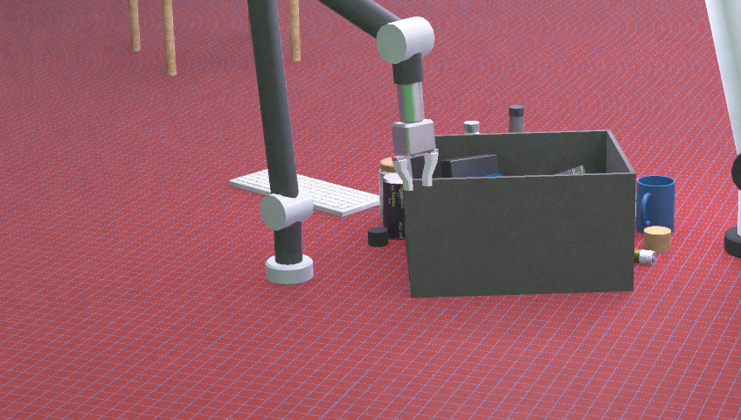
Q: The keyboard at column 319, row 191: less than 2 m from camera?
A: no
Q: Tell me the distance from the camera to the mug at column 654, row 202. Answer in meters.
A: 3.26 m
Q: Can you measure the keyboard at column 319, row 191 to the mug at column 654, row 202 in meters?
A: 0.74 m
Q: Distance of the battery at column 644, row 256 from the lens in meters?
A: 3.11 m
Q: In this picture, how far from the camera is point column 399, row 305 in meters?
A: 2.95 m
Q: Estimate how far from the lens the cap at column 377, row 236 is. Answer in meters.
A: 3.25 m
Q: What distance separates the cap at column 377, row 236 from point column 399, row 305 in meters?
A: 0.33 m
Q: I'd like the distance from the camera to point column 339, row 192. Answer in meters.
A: 3.55 m
